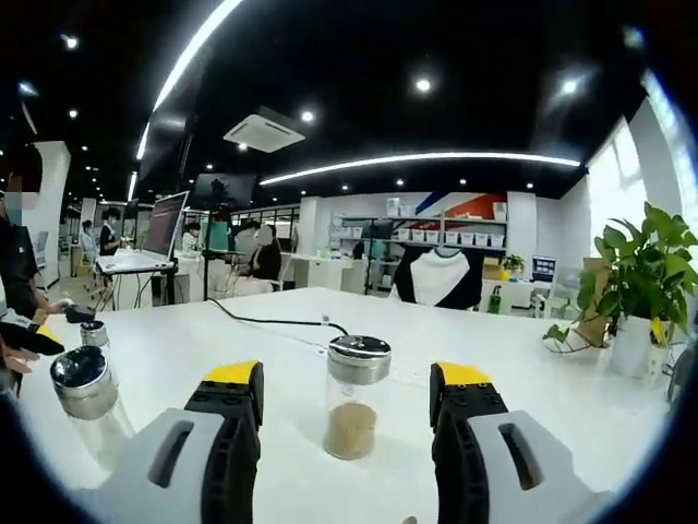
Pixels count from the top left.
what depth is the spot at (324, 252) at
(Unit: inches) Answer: Its depth is about 169.2 in.
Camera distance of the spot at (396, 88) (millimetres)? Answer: Roughly 2239 mm.
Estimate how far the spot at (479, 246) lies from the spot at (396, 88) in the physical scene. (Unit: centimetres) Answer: Roughly 333.4 cm.
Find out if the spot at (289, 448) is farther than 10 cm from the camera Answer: yes
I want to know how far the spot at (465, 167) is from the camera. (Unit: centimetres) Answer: About 410.7 cm from the camera.
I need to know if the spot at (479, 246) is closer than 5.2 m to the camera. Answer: yes
